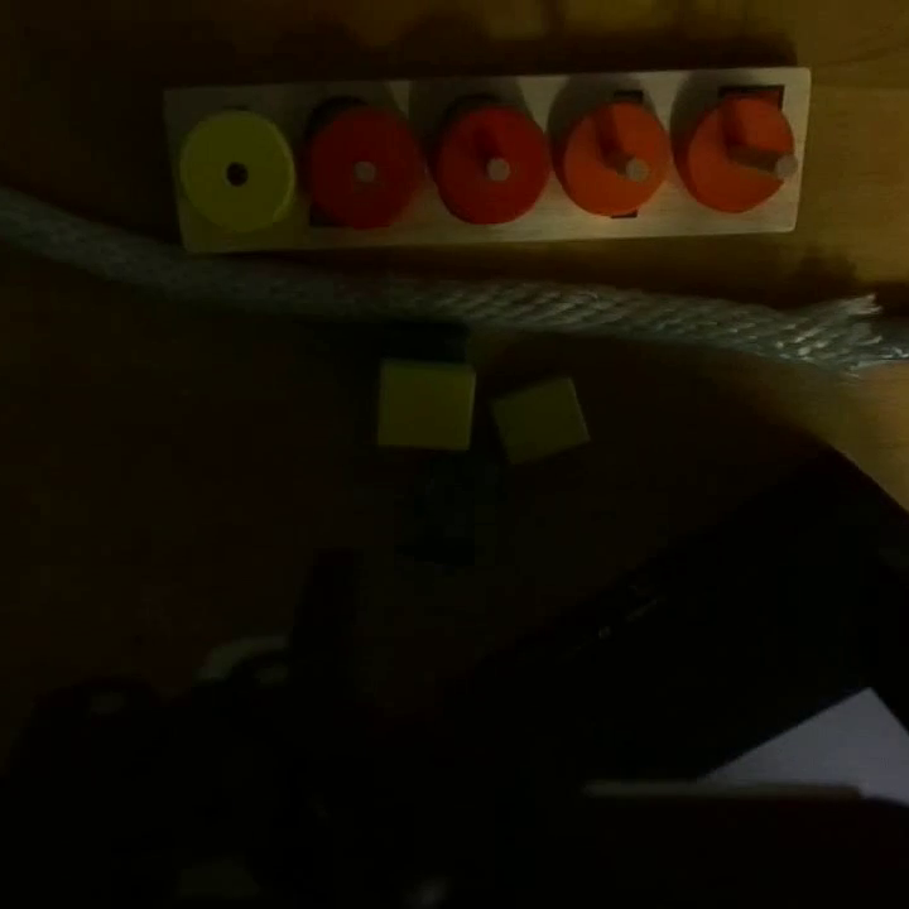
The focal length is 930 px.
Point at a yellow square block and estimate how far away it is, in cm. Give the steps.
Location: (426, 389)
Endpoints: (379, 402), (472, 408)
Size in pixels = √((472 - 379)² + (408 - 402)²) = 93 px
Actual size ≈ 3.3 cm
Depth = focal length × actual size / size in pixels = 930 × 3.3 / 93 = 33.0 cm
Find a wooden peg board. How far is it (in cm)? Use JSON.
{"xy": [678, 92], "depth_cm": 30.7}
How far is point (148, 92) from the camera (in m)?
0.315
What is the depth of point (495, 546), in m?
0.384
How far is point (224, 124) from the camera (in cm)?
29.0
